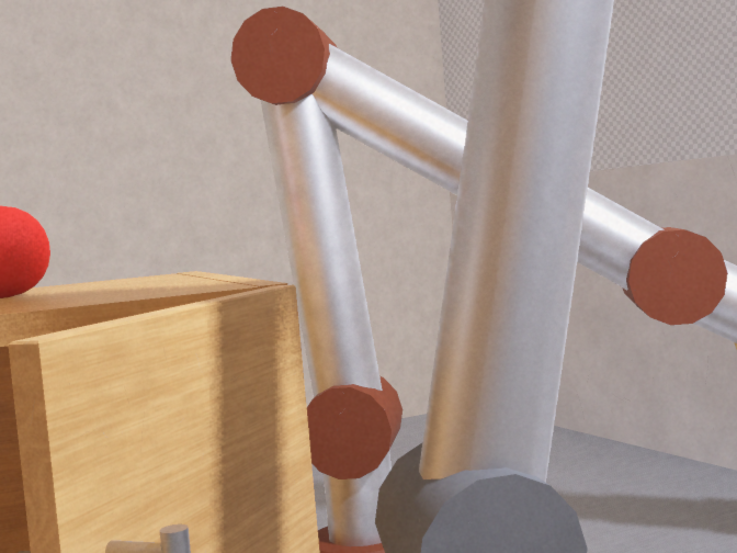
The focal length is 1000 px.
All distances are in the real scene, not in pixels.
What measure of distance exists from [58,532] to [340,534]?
0.467 metres

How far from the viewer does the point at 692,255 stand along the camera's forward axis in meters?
0.768

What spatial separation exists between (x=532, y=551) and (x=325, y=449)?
15.94 inches

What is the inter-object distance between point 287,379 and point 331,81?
1.040 feet

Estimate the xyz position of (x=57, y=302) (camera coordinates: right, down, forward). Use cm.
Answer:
(-18.1, 1.5, 58.4)

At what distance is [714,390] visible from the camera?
1067 millimetres

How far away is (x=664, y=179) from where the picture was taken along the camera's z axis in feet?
3.613

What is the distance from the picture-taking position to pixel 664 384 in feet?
3.724

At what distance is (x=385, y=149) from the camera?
31.55 inches

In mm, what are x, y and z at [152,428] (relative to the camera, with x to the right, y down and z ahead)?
(-92, 65, 428)

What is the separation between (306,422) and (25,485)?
0.214 meters

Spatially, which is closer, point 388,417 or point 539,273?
point 539,273

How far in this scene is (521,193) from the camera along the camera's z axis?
40.8 centimetres

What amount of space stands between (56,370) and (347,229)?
0.449 meters

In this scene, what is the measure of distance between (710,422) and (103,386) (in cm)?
83.6

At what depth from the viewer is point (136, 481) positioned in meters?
0.415

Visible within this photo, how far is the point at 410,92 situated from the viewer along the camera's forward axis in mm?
798

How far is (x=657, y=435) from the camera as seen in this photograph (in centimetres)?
115.3

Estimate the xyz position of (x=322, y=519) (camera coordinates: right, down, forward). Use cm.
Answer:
(-4.6, 24.3, 100.4)
